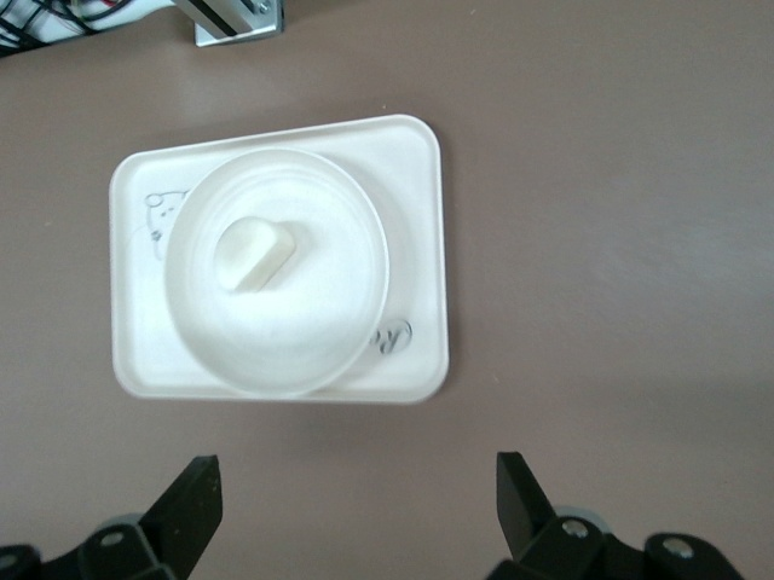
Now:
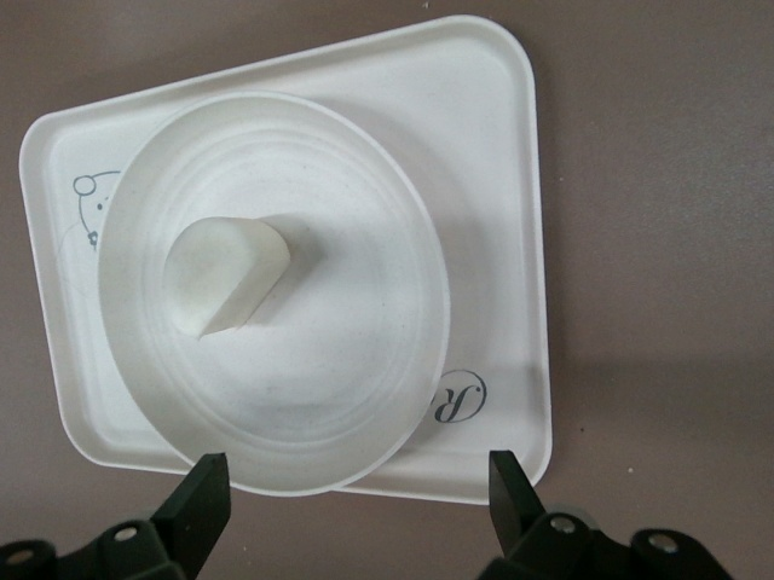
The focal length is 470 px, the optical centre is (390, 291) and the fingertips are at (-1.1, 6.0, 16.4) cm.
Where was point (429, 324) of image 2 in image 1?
[378, 287]
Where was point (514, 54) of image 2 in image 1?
[429, 136]
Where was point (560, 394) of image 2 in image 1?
[455, 336]
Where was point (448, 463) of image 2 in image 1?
[386, 380]
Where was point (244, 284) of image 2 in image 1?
[267, 257]
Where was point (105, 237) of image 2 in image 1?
[174, 229]
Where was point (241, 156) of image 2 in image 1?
[267, 184]
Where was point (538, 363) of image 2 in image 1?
[441, 313]
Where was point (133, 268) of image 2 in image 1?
[187, 251]
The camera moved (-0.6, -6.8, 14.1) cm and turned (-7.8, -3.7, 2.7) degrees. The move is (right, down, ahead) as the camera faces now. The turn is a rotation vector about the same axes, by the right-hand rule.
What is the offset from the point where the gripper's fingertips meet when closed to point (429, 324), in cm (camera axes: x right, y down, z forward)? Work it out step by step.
Match in image 1: (378, 287)
Lens distortion: small
With the camera's turn undone = (378, 287) rotated by (7.8, 3.7, -2.7) degrees = (407, 222)
Shift in y = 222 − 324 = -102 px
Pixels from centre = 222 − 291 = -69 px
Depth = (focal length × move down − pixels from centre × move ahead) / shift = (470 × (-6.8) − (-69) × 14.1) / (-102) = (-3196 − (-972.9)) / (-102) = -2223.1 / (-102) = 21.8 cm
Right of the camera = (x − centre x) × depth / focal length = (429 − 390) × 21.8 / 470 = 1.8 cm
Down from the camera = (y − centre y) × depth / focal length = (324 − 291) × 21.8 / 470 = 1.5 cm
From the fingertips = (right, down, depth) − fingertips = (1.8, 1.5, 21.8) − (-1.1, 6.0, 16.4) = (2.9, -4.5, 5.4) cm
If I closed now, would that point be between the fingertips? no
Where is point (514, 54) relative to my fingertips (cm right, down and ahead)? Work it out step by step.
Match in image 1: (429, 136)
Lens distortion: small
With the camera's turn undone = (429, 136) rotated by (7.8, 3.7, -2.7) degrees = (454, 57)
Shift in x = 454 − 514 = -60 px
Pixels from centre = 454 − 390 = 64 px
Depth = (focal length × move right − pixels from centre × move ahead) / shift = (470 × (-0.6) − 64 × 14.1) / (-60) = (-282 − 902.4) / (-60) = -1184.4 / (-60) = 19.7 cm
Right of the camera ≈ 5.3 cm
Down from the camera ≈ -10.1 cm
From the fingertips = (right, down, depth) − fingertips = (5.3, -10.1, 19.7) − (-1.1, 6.0, 16.4) = (6.4, -16.1, 3.3) cm
If I closed now, would that point be between the fingertips? no
